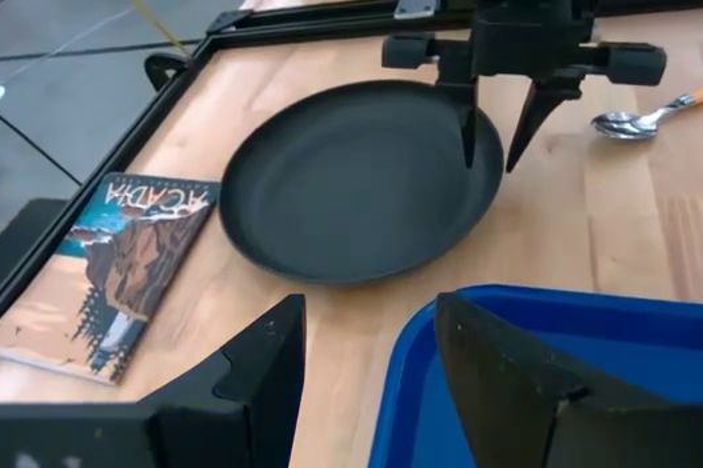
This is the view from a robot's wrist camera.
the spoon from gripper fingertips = 37 centimetres
